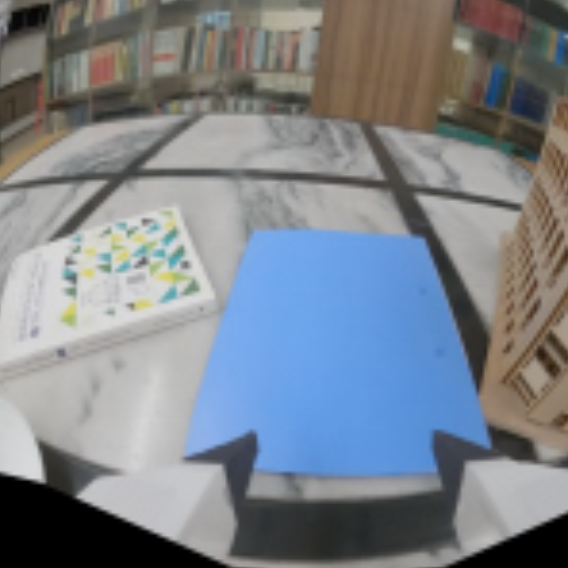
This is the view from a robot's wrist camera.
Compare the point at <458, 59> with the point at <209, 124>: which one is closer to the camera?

point at <209, 124>

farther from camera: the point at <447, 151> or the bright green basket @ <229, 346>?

no bright green basket visible

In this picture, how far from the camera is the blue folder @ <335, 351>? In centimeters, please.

29.9

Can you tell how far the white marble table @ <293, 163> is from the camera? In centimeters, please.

69.8

